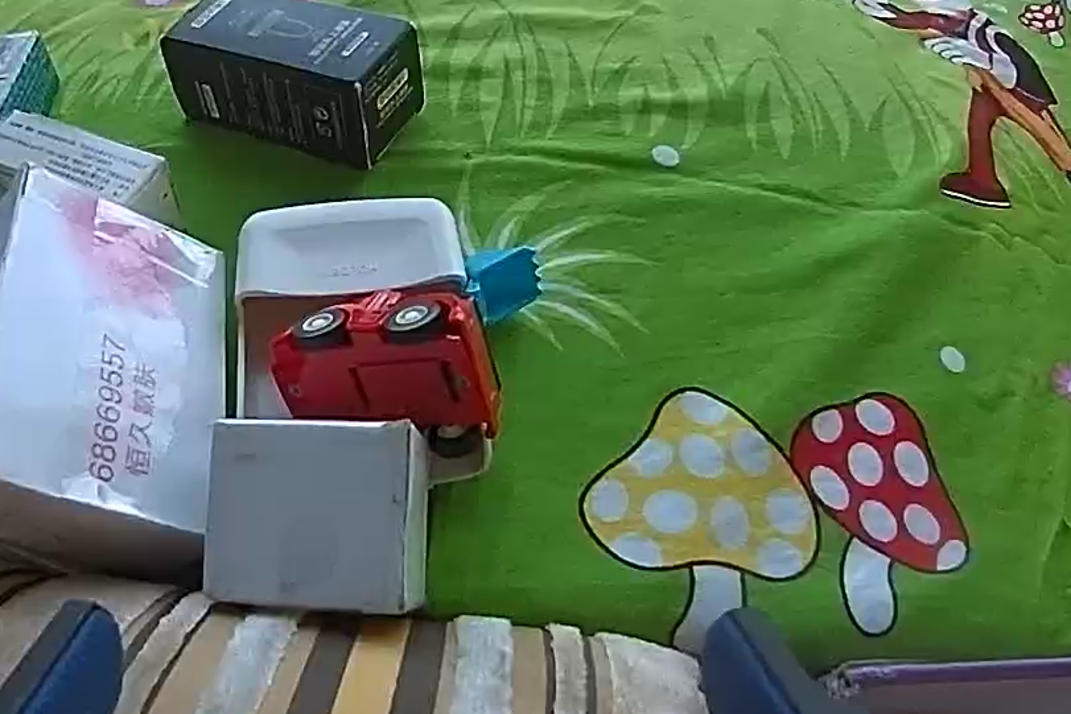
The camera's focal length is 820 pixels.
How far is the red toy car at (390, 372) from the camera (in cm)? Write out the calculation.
Physical size ≈ 5.5 cm
Edge pixels: (272, 372), (495, 372)
Apparent size = 495 - 272 = 223 px
Distance from the camera = focal length · physical size / apparent size = 820 · 5.5 / 223 = 20.2 cm
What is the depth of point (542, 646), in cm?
17.2
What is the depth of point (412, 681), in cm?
15.1
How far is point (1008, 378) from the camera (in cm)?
21.7
